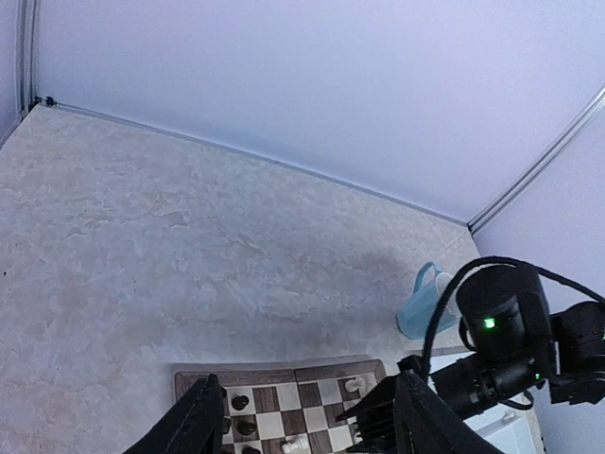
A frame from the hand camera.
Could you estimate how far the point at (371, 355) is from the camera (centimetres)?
~47.9 cm
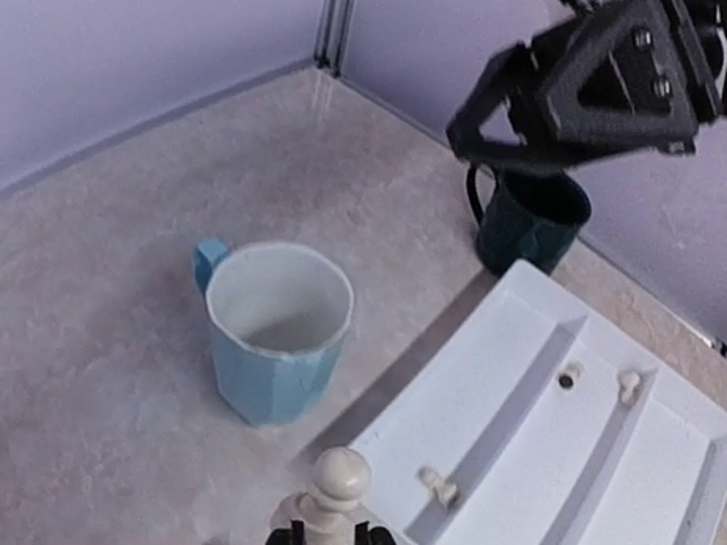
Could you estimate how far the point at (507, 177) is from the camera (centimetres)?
~48.5 cm
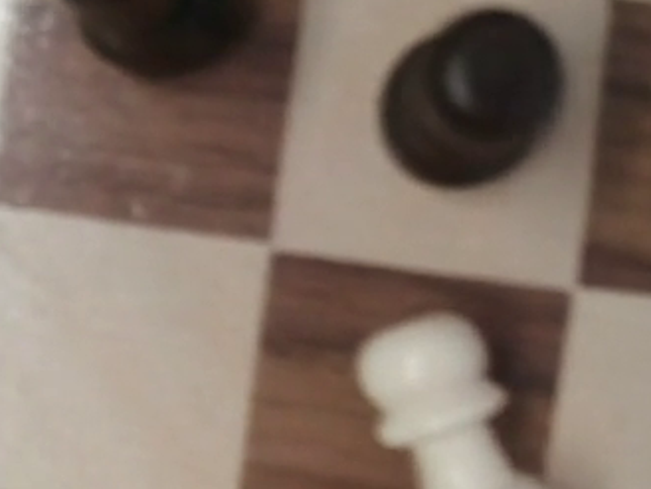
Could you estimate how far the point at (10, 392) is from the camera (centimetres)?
~10.1 cm
